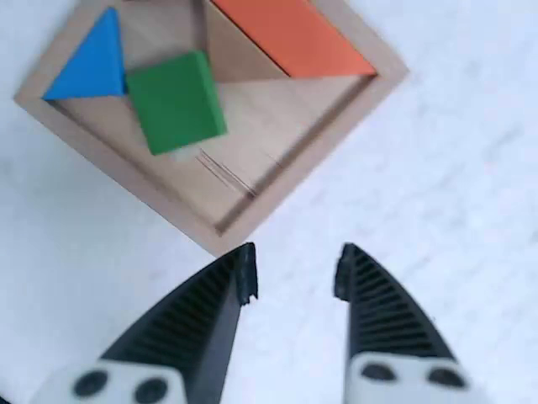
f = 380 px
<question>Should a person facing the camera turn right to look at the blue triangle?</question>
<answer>yes</answer>
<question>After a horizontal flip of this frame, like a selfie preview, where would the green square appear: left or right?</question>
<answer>right</answer>
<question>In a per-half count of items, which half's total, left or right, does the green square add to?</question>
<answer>left</answer>
